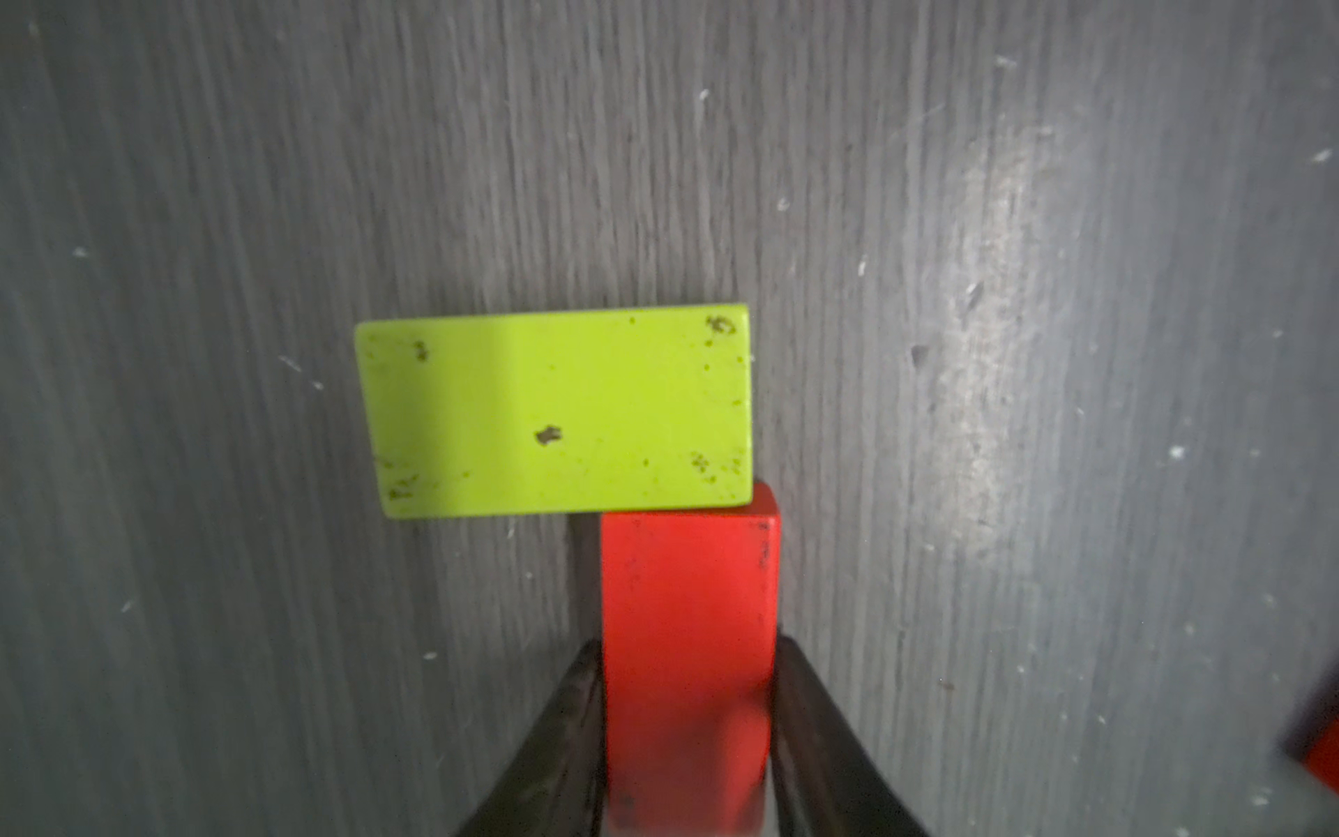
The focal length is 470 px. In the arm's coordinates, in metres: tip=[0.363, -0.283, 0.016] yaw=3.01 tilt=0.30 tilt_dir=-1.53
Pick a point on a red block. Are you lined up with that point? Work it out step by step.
Red block: at (685, 565)
Going straight down, the gripper lands at: (683, 666)
Offset right in the picture ≈ 0.001 m
Offset up in the picture ≈ 0.029 m
Picture right, in the arm's axes = (cos(yaw), sin(yaw)) = (cos(3.01), sin(3.01)) = (-0.991, 0.131)
Picture up, in the arm's axes = (-sin(yaw), cos(yaw)) = (-0.131, -0.991)
Move = offset right × picture right + offset up × picture up = 0.001 × (-0.991, 0.131) + 0.029 × (-0.131, -0.991) = (-0.005, -0.029) m
Target = tip + move = (0.363, -0.283) + (-0.005, -0.029) = (0.358, -0.312) m
Distance to move = √((-0.005)² + (-0.029)²) = 0.029 m
Lined up (within 0.02 m)? 0.029 ≥ 0.02, so no
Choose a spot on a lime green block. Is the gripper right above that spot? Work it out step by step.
Lime green block: at (574, 411)
Going straight down, the gripper lands at: (683, 666)
Offset right in the picture ≈ -0.015 m
Offset up in the picture ≈ 0.053 m
Picture right, in the arm's axes = (cos(yaw), sin(yaw)) = (cos(3.01), sin(3.01)) = (-0.991, 0.131)
Picture up, in the arm's axes = (-sin(yaw), cos(yaw)) = (-0.131, -0.991)
Move = offset right × picture right + offset up × picture up = -0.015 × (-0.991, 0.131) + 0.053 × (-0.131, -0.991) = (0.008, -0.054) m
Target = tip + move = (0.363, -0.283) + (0.008, -0.054) = (0.371, -0.337) m
Distance to move = √(0.008² + (-0.054)²) = 0.055 m
Lined up (within 0.02 m)? 0.055 ≥ 0.02, so no
